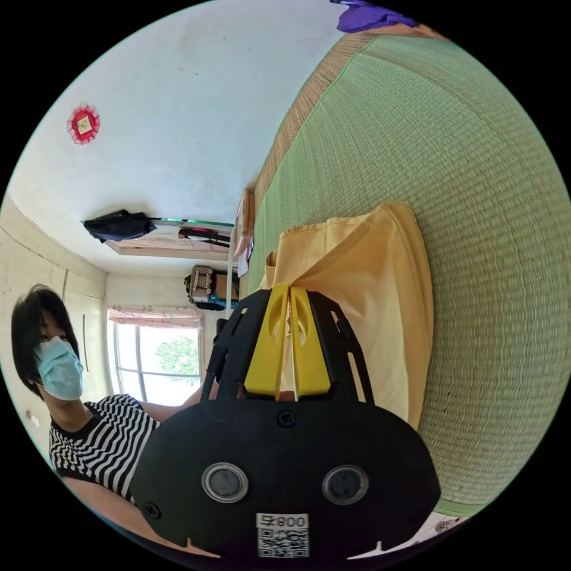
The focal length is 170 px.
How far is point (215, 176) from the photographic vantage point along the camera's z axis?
0.79 m

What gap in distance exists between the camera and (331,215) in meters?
0.26

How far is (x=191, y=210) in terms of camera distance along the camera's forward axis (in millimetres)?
1056

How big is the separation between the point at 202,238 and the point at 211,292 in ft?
3.87

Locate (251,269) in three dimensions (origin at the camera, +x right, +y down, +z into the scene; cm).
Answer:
(-19.5, -10.4, 84.9)

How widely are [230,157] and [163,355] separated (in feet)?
10.89

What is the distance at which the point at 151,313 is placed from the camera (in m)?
2.27

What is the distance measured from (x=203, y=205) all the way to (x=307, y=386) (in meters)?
1.32

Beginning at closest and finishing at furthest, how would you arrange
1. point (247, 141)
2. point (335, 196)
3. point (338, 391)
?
point (338, 391)
point (335, 196)
point (247, 141)

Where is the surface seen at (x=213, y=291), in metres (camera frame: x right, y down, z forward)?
(-1.113, 0.025, 2.322)

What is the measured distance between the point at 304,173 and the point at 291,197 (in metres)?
0.08

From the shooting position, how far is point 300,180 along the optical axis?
0.36m

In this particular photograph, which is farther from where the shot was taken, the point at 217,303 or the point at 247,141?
the point at 217,303

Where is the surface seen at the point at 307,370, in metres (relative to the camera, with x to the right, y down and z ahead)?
(0.008, 0.034, 0.067)

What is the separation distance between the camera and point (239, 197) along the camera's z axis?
1.00 metres

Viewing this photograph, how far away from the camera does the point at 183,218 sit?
3.757 ft

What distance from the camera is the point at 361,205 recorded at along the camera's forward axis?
0.640 ft

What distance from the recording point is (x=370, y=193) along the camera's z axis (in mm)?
178

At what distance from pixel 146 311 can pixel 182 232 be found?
6.667 feet

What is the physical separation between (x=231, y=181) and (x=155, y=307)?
2.63 m

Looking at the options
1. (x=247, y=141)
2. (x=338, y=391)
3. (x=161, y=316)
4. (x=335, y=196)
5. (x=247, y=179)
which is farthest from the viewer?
(x=161, y=316)

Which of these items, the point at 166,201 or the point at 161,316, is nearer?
the point at 166,201

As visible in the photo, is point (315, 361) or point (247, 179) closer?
point (315, 361)
